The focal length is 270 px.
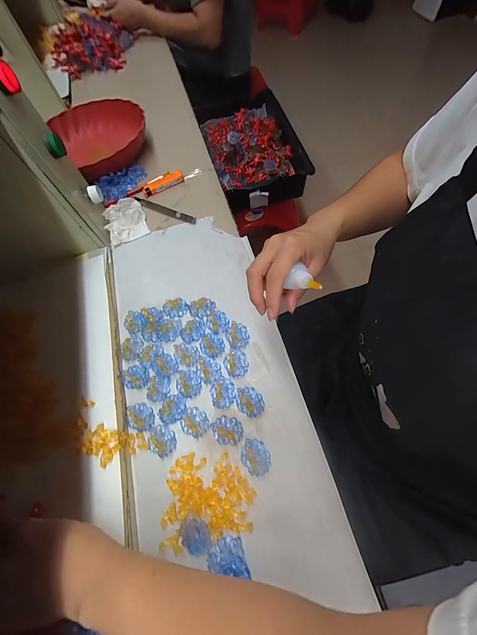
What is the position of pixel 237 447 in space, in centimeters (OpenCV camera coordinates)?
(-0.1, 15.1, 31.4)

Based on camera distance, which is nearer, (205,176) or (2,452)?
(2,452)

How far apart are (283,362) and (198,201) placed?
1.121 feet

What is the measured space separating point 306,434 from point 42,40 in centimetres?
126.3

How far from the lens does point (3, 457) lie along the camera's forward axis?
1.036 feet

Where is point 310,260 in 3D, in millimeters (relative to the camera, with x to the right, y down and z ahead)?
(73, -57, 273)

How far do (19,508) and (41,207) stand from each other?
368 mm

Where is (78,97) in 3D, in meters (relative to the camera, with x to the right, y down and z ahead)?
(-0.493, -0.678, 0.832)

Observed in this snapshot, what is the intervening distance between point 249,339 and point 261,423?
10.8cm

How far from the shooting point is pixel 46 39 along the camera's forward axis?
0.794m

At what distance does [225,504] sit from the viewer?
290 millimetres

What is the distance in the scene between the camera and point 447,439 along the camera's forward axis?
1.158 feet

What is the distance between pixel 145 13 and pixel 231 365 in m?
0.993

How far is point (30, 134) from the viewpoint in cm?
32.5

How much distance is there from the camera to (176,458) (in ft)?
1.033

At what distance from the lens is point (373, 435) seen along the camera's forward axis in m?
0.400

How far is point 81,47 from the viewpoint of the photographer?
72.1 centimetres

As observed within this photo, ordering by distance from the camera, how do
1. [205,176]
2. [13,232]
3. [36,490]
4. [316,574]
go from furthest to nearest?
[205,176]
[13,232]
[36,490]
[316,574]

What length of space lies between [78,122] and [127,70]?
0.311m

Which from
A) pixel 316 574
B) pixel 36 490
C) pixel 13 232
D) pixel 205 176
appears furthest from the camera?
pixel 205 176

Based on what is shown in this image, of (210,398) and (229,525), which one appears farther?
(210,398)

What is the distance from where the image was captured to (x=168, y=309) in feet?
1.303

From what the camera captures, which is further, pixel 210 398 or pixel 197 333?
pixel 197 333
